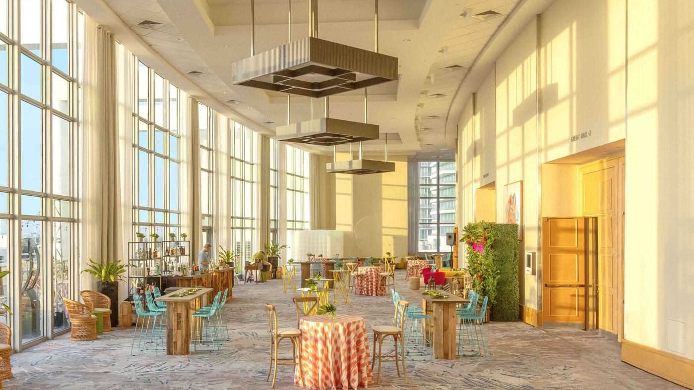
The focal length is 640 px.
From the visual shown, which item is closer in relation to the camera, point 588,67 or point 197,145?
point 588,67

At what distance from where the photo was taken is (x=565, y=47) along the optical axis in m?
11.1

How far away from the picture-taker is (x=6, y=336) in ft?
25.9

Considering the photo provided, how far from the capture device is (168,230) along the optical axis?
56.1 ft

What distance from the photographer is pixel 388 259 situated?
24.9m

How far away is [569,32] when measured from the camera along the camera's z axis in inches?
428

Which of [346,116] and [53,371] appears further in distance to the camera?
[346,116]

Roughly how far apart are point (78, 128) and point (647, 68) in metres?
9.40

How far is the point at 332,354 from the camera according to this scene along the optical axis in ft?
23.7

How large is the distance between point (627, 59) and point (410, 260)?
16791 mm

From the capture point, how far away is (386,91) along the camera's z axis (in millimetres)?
16625

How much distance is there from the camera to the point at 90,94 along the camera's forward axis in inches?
468

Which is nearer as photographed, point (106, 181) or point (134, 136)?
point (106, 181)

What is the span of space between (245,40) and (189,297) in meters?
4.75

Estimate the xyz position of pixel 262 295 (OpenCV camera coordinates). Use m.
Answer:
(-2.53, 2.97, 18.94)

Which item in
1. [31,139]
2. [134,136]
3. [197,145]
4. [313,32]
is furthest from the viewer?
[197,145]

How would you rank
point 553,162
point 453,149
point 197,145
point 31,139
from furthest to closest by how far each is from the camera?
1. point 453,149
2. point 197,145
3. point 553,162
4. point 31,139

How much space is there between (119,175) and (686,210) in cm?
1036

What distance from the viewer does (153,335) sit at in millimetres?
10901

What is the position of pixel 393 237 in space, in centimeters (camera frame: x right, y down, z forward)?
(230, 216, 3273)

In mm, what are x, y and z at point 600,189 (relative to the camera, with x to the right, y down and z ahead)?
(4406, -102, 11547)

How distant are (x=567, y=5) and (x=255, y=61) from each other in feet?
21.6

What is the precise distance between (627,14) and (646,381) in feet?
15.6
